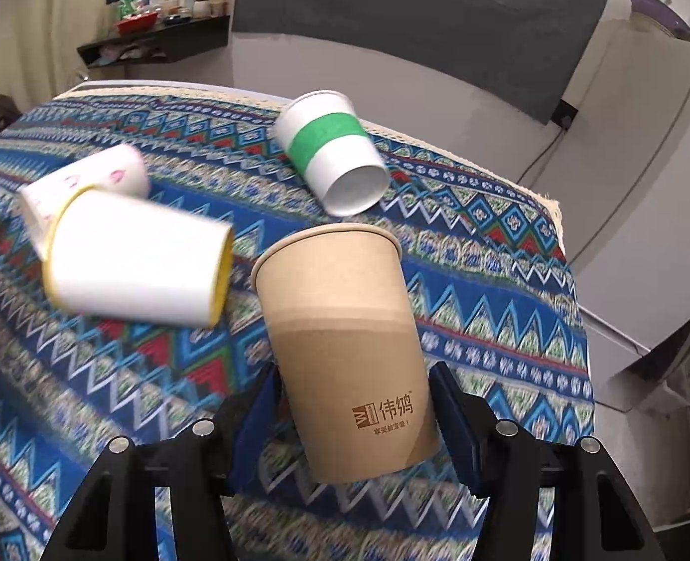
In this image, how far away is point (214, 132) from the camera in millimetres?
284

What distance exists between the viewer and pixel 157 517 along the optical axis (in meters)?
0.091

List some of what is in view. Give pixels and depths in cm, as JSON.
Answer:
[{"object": "brown paper cup", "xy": [347, 339], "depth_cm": 9.5}]

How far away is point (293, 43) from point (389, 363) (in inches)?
44.21

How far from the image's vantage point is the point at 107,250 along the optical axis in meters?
0.107

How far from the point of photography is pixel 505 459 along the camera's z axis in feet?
0.197

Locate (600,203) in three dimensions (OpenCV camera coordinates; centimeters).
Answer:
(56.6, -17.8, 49.3)

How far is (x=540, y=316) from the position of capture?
0.205m

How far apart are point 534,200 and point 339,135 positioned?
0.259 metres

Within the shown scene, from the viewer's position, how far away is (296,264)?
0.107 metres

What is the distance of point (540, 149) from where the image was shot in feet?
2.619

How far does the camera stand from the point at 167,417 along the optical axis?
12.3 cm

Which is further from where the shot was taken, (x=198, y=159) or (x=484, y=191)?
(x=484, y=191)

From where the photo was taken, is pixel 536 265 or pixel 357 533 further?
pixel 536 265

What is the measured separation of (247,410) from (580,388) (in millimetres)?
235

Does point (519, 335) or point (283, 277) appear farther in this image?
point (519, 335)

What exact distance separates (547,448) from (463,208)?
25.8 cm

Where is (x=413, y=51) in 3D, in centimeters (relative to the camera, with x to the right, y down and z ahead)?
(20.5, -70.3, 72.9)
